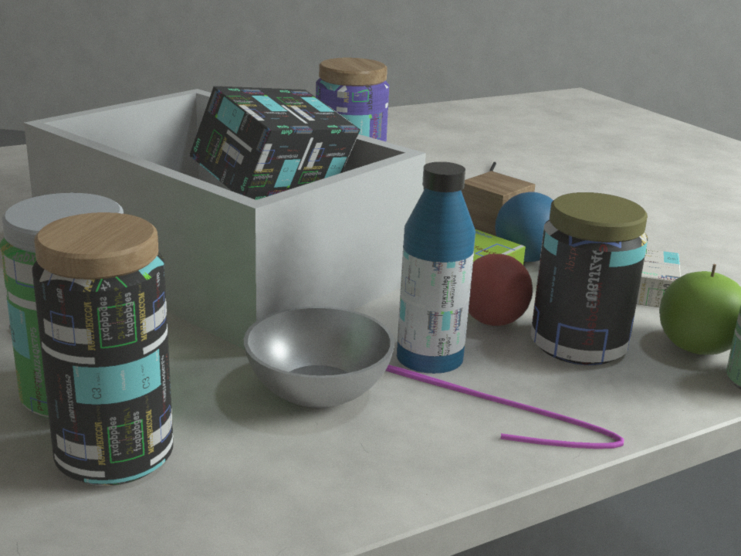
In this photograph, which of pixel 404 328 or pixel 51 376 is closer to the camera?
pixel 51 376

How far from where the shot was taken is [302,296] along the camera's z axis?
0.752 metres

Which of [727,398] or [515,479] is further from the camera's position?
[727,398]

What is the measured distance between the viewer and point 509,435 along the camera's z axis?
0.640 m

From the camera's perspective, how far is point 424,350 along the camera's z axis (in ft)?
2.334

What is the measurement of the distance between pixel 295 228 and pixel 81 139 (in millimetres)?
227

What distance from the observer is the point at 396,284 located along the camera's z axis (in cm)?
84.9

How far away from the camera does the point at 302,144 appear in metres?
0.786

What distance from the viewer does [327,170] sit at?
836 mm

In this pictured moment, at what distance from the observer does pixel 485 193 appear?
941 mm

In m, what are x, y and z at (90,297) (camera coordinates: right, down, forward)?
(-0.152, 0.011, 0.520)

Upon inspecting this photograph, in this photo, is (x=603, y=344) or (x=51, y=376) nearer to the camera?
(x=51, y=376)

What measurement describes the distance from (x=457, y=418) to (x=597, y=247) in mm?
162

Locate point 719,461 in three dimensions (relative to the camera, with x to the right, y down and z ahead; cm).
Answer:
(67.4, 35.4, 184.6)

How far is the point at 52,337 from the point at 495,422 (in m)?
0.300

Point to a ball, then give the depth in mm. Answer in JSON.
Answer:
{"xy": [525, 222], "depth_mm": 882}

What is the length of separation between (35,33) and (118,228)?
10.671ft

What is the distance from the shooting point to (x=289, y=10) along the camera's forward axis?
3326 mm
